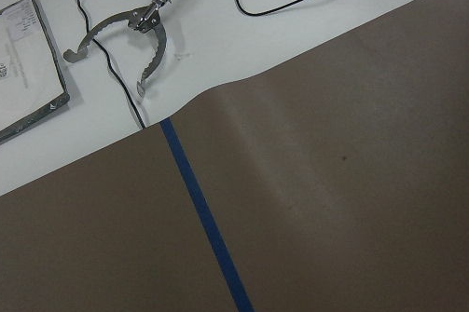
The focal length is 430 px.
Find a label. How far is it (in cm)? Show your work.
Position in the image: (21, 21)
Edges: (6, 26), (35, 14)
Size in the image = √((35 - 6)² + (26 - 14)²) = 31 px
Physical size ≈ 5.0 cm
Depth = focal length · physical size / size in the image = 430 · 5.0 / 31 = 69.4 cm
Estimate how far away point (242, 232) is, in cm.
33.1
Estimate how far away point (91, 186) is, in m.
0.377
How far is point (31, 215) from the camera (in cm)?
37.2
